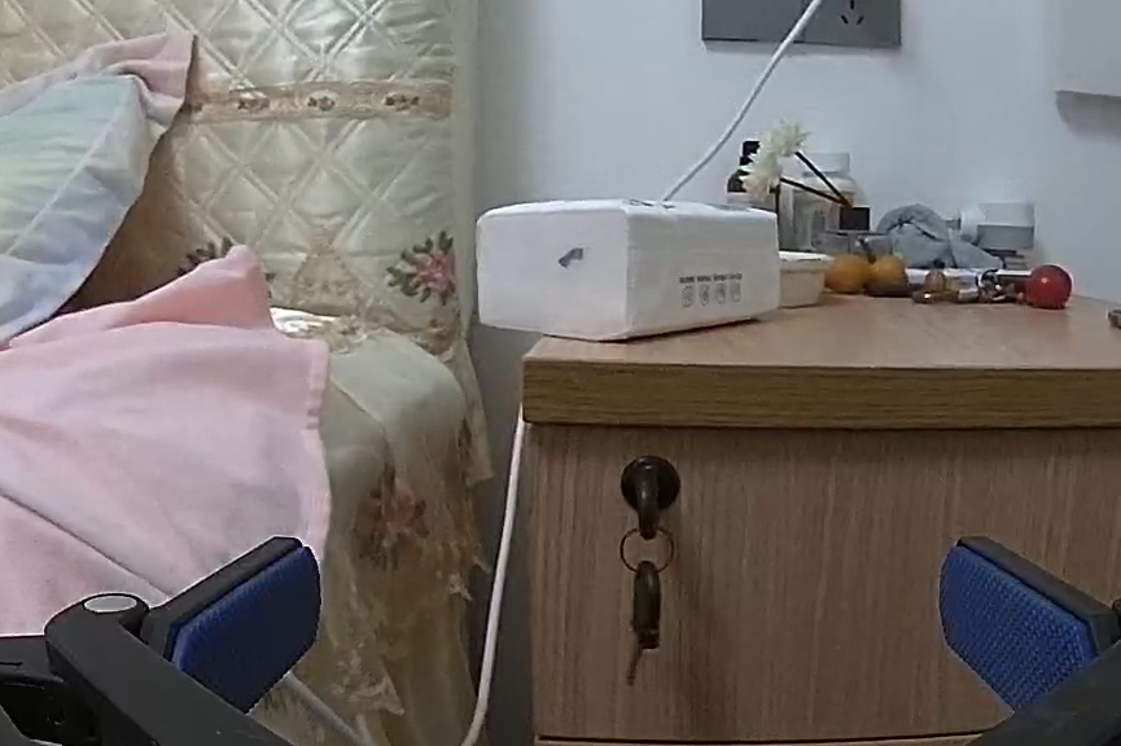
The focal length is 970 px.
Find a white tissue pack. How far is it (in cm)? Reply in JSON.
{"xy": [627, 270], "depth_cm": 39.1}
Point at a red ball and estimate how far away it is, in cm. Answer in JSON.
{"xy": [1052, 289], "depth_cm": 58.9}
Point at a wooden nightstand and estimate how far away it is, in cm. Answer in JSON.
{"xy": [949, 380], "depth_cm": 35.5}
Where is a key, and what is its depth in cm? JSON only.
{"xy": [644, 490], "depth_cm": 36.1}
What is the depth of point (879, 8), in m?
0.771
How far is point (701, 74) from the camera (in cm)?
78.1
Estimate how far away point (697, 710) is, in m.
0.378
